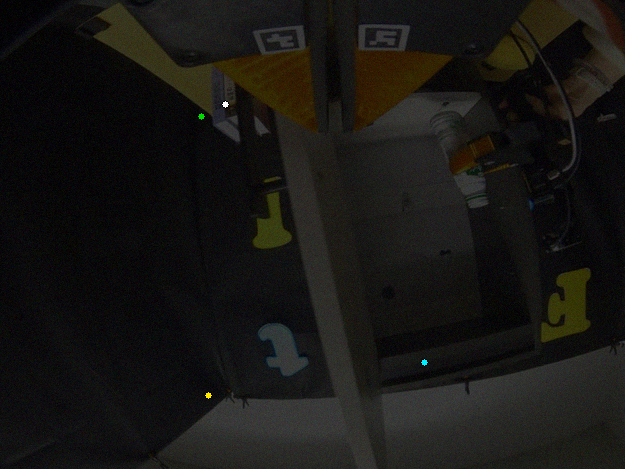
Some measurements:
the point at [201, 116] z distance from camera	122.9cm
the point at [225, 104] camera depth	65.4cm
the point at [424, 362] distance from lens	55.8cm
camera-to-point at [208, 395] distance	115.2cm
